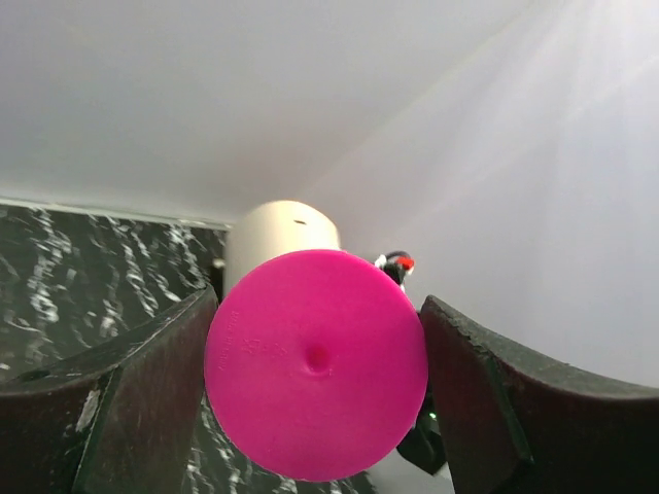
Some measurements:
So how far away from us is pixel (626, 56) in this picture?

About 68.1 cm.

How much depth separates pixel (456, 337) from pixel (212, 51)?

Around 49.1 cm deeper.

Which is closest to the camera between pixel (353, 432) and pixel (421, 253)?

Pixel (353, 432) is nearer the lens.

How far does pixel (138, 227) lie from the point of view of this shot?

Depth: 77.4 cm.

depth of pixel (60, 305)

57.3 cm.

